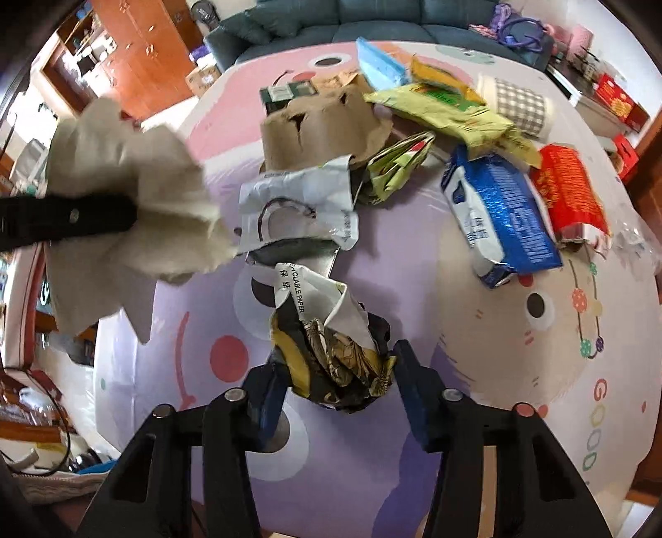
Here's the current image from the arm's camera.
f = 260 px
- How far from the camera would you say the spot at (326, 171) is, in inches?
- 5.3 in
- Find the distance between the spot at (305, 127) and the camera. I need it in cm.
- 14.3 cm
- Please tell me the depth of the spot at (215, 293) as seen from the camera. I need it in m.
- 0.175 m
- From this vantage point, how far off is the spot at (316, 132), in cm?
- 14.1 cm
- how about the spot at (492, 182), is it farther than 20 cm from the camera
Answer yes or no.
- No
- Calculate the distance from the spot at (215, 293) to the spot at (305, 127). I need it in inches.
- 5.2 in
